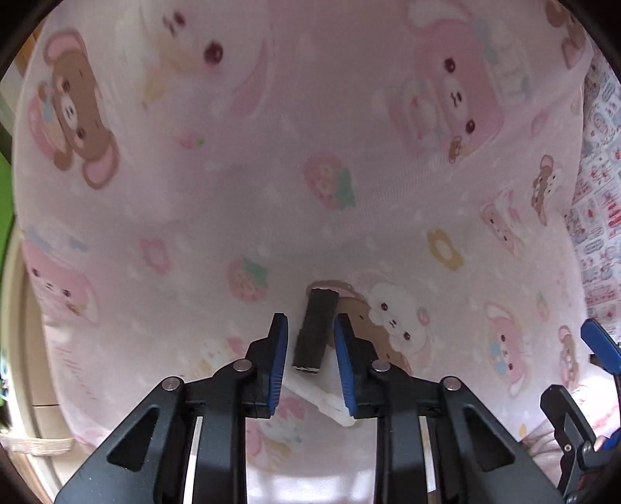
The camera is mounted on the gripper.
In the real scene, the spot at (398, 77) and the spot at (193, 384) are separated by 140 millimetres, point to point.
The scene depth at the spot at (159, 295) is 136 millimetres.
The range from the camera to the spot at (328, 158) is 106 millimetres.
Of the spot at (310, 320) and the spot at (316, 68), the camera is closer to the spot at (316, 68).
From the camera's viewpoint, the farther of the spot at (398, 77) and the spot at (268, 226) is the spot at (268, 226).
The camera sees the spot at (193, 384) at a depth of 70 millimetres.
